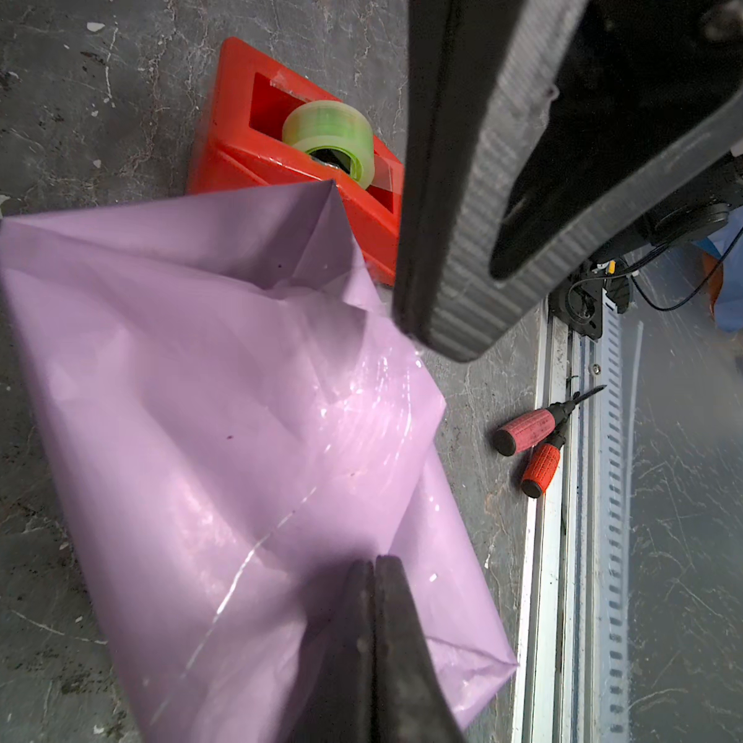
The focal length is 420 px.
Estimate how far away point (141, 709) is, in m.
0.074
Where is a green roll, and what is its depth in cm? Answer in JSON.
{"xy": [328, 131], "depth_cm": 19.7}
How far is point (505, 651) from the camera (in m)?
0.107
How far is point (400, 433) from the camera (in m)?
0.098
